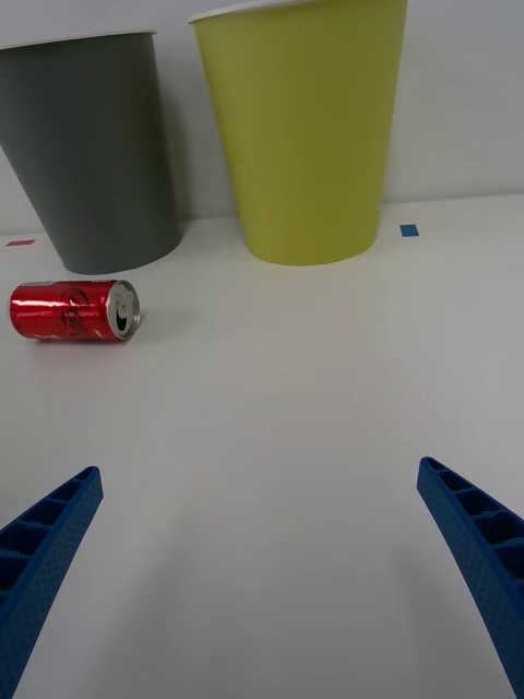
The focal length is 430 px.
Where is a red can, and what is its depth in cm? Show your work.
Position in the image: (72, 310)
Opposite edges: (74, 281), (74, 341)
Span in the image = 341 - 281 = 60 px
Actual span: about 5.3 cm
Depth = focal length * actual span / span in the image = 430 * 5.3 / 60 = 38.0 cm
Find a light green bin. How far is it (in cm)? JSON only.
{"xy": [306, 131], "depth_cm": 38.0}
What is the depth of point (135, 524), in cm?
23.3
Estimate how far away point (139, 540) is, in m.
0.225
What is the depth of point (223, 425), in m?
0.286
